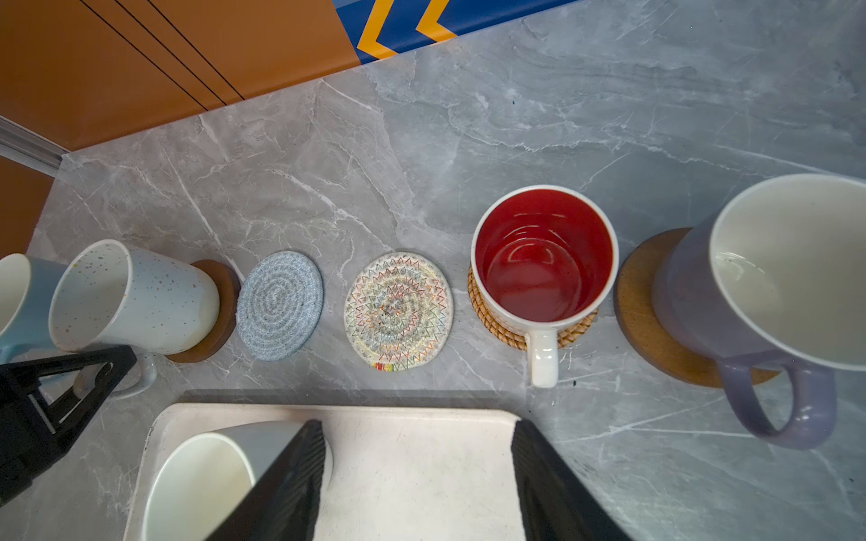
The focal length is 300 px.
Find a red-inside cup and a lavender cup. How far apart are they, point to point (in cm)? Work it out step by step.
Red-inside cup: at (544, 262), depth: about 25.8 cm
Lavender cup: at (772, 281), depth: about 20.2 cm
Gap across the image: about 13.1 cm
Depth gap = 25.8 - 20.2 = 5.6 cm
Straight-line distance = sqrt(gap across the image^2 + depth gap^2) = sqrt(13.1^2 + 5.6^2) = 14.2 cm
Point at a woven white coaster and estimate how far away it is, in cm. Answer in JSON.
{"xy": [398, 310], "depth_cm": 28.3}
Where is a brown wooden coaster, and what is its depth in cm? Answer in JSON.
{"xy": [224, 304], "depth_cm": 33.2}
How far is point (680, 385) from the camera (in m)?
0.218
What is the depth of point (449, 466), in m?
0.238
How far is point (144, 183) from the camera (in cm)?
45.3
